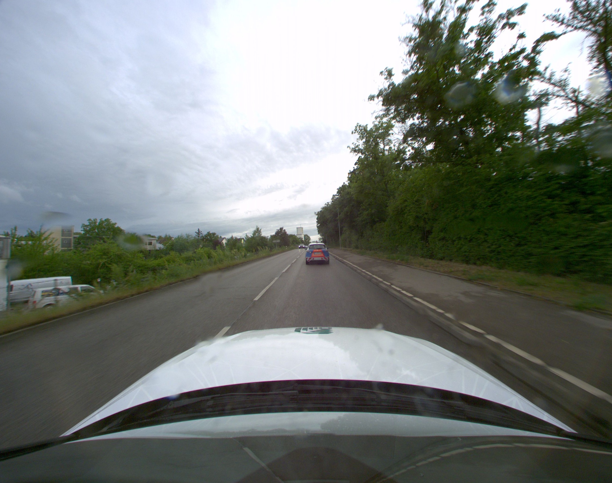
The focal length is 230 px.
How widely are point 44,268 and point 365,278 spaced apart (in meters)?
45.1

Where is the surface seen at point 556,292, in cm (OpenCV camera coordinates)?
(509, 107, 472)

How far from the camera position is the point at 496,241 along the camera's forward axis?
26.3ft

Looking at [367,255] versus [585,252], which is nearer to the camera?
[585,252]

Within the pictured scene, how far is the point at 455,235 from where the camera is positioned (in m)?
10.7

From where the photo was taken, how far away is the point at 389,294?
255 inches

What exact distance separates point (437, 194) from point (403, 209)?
3747 mm

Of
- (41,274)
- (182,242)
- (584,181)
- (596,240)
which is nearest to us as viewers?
(596,240)

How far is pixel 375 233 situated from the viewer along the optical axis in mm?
22465

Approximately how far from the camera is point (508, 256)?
7733 mm

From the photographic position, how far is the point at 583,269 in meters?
5.62

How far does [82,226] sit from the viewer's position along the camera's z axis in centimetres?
6138

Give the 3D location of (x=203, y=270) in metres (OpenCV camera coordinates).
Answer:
(-5.42, 1.54, 11.63)

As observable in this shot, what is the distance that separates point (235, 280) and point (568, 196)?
11589mm

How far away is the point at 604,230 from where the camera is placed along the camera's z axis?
5.16 meters

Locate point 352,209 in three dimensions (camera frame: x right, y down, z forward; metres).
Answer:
(5.75, -4.14, 30.95)

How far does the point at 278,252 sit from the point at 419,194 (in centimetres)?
2633

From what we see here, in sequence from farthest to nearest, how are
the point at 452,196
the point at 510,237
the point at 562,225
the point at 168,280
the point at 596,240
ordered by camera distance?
the point at 452,196 > the point at 168,280 > the point at 510,237 > the point at 562,225 > the point at 596,240

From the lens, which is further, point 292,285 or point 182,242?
point 182,242

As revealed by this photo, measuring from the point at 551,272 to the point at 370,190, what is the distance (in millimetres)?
14430

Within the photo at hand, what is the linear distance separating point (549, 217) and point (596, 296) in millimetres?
3336

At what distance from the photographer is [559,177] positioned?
22.5ft

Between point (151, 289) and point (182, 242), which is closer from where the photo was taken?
point (151, 289)
